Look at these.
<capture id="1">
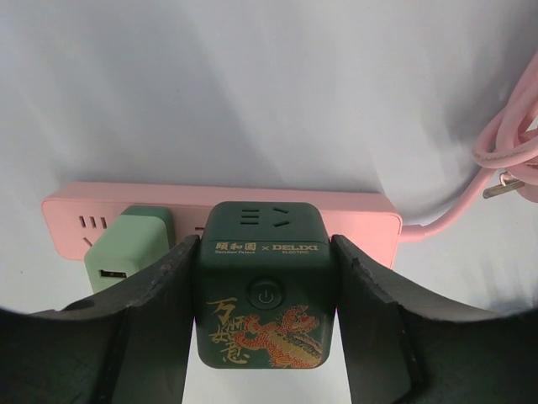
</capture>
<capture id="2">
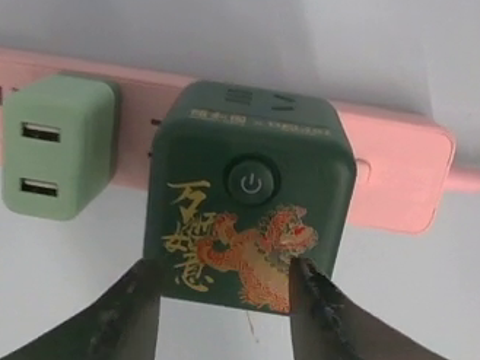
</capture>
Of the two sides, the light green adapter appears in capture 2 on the left.
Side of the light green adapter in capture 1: left.
